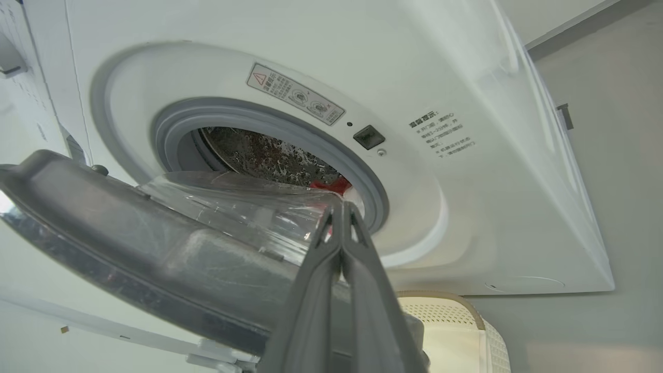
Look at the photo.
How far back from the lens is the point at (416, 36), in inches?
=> Somewhere near 5.3 inches.
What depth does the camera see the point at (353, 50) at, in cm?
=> It's roughly 15.0 centimeters from the lens.
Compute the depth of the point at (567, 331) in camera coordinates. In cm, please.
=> 37.7 centimeters.
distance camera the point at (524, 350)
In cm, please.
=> I'd estimate 40.7 centimeters.
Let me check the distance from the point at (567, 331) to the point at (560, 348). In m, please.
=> Roughly 0.028 meters.
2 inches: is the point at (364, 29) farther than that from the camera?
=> yes
